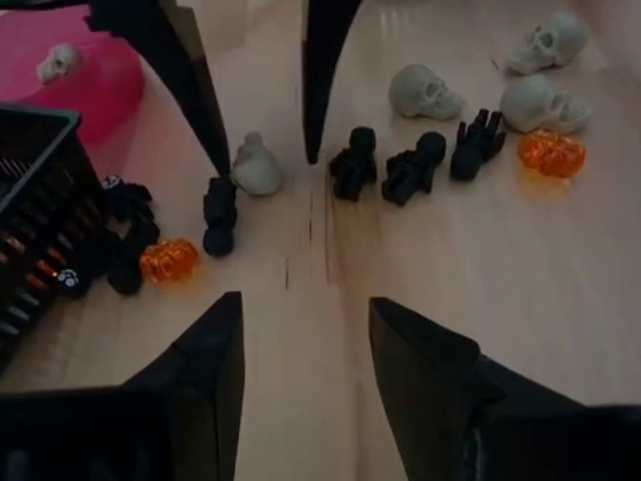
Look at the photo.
For a 3cm opening, is the orange pumpkin at (x=550, y=152) narrow enough? Answer yes or no.
=> Yes
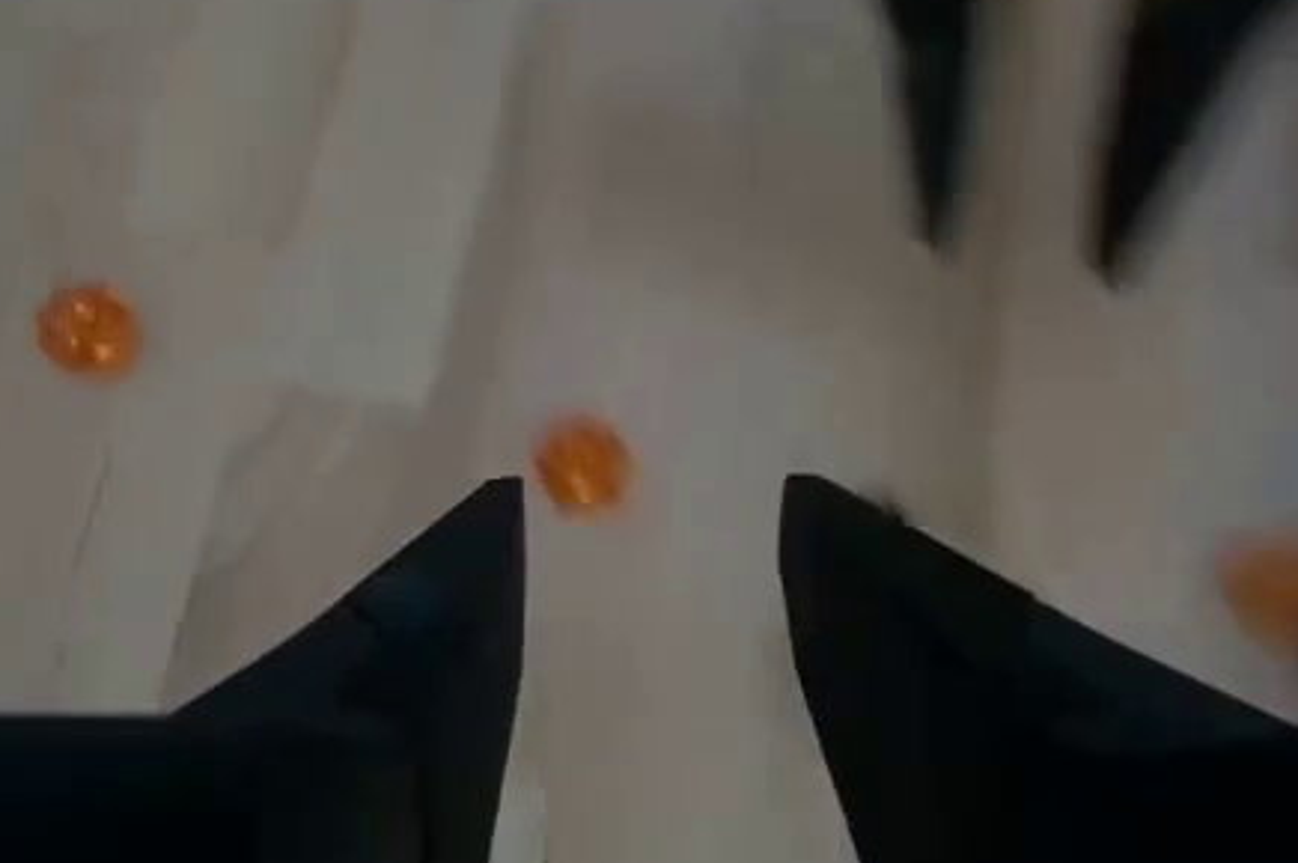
For a 4.1cm opening, is the small orange pumpkin trinket at (x=87, y=319) narrow enough? Answer yes or no.
=> Yes
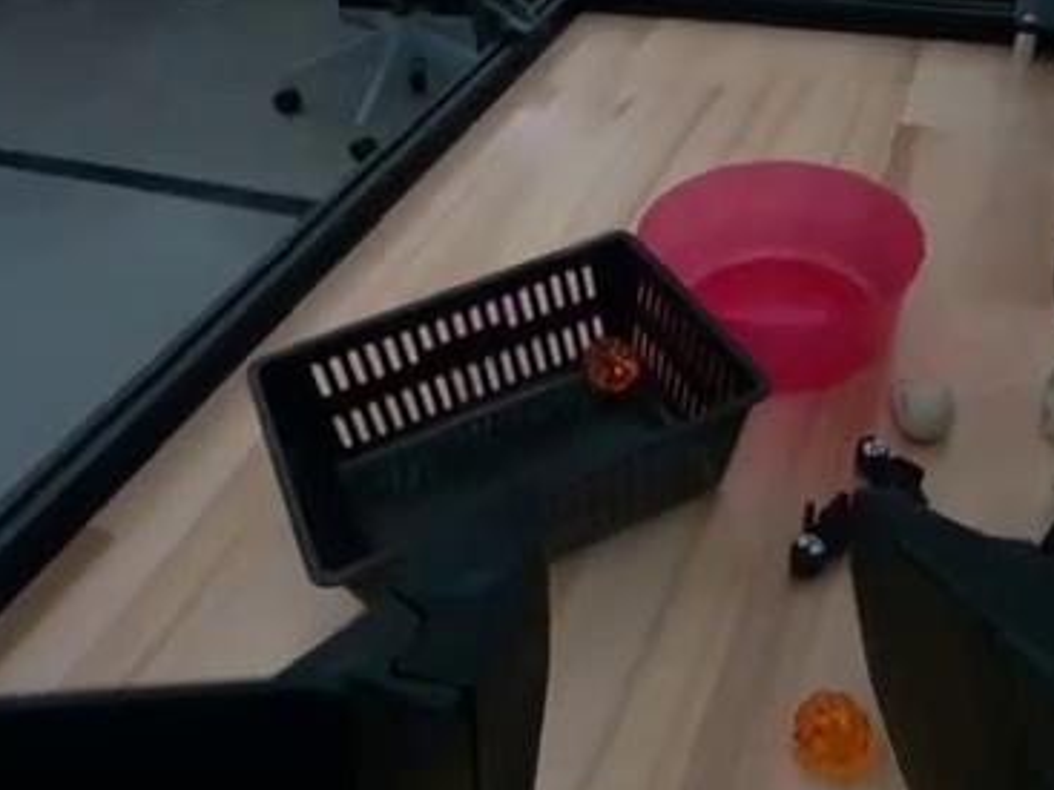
For a 0.96cm opening, is the orange pumpkin trinket at (x=828, y=716) narrow enough? Answer yes or no.
=> No
